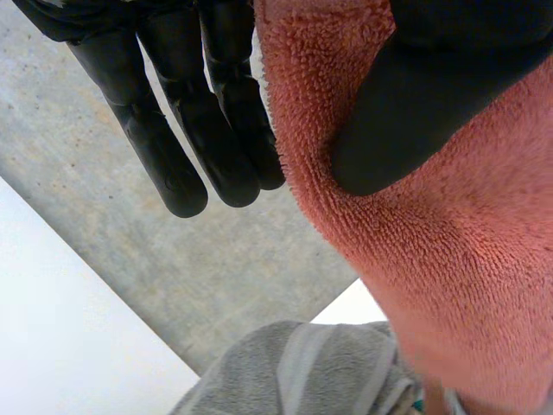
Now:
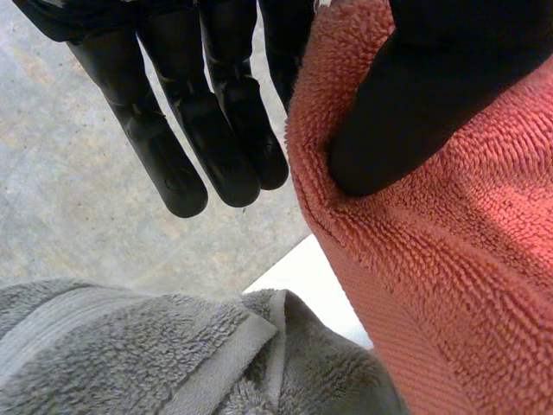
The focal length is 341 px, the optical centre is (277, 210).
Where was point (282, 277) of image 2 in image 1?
[351, 304]
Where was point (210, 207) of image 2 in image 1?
[293, 253]
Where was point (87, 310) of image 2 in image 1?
[317, 337]
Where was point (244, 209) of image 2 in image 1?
[318, 253]
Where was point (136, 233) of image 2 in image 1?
[241, 273]
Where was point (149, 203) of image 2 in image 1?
[250, 251]
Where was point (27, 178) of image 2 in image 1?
[166, 236]
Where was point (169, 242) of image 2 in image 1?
[264, 279]
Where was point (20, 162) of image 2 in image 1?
[162, 226]
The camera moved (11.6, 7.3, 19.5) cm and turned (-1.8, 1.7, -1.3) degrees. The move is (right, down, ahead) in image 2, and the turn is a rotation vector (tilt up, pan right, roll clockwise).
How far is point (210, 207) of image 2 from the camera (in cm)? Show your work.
In image 1: (293, 253)
Lens distortion: small
Without the rotation = (293, 253) rotated by (1.8, -1.7, 1.3) degrees = (282, 242)
Shift in x = 282 − 210 = 72 px
Pixels from centre = 282 − 277 = 5 px
Depth = (focal length × move right − pixels from centre × move ahead) ÷ shift = (341 × 11.6 − 5 × 19.5) ÷ 72 = (3955.6 − 97.5) ÷ 72 = 3858.1 ÷ 72 = 53.6 cm
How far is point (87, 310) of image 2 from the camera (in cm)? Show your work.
In image 1: (317, 337)
Lens distortion: small
Without the rotation = (317, 337) rotated by (1.8, -1.7, 1.3) degrees = (304, 325)
Shift in x = 304 − 87 = 217 px
Pixels from centre = 304 − 277 = 27 px
Depth = (focal length × move right − pixels from centre × move ahead) ÷ shift = (341 × 11.6 − 27 × 19.5) ÷ 217 = (3955.6 − 526.5) ÷ 217 = 3429.1 ÷ 217 = 15.8 cm
